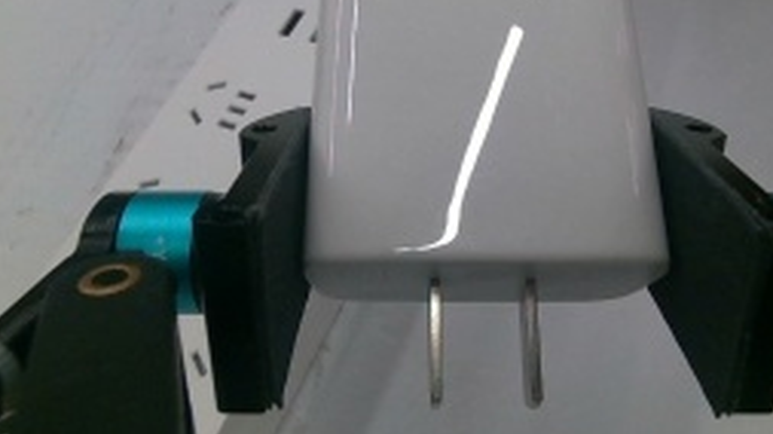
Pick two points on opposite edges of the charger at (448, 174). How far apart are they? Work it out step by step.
Actual size ≈ 4.9 cm
Edge pixels: (310, 174), (655, 174)
Apparent size = 655 - 310 = 345 px
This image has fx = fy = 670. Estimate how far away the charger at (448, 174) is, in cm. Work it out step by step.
Depth = focal length × actual size / apparent size = 670 × 4.9 / 345 = 9.5 cm
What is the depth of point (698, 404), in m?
0.174
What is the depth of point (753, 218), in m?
0.074
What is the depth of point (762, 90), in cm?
21.7
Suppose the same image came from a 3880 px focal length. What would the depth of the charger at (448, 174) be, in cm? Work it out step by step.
Depth = focal length × actual size / apparent size = 3880 × 4.9 / 345 = 55.1 cm
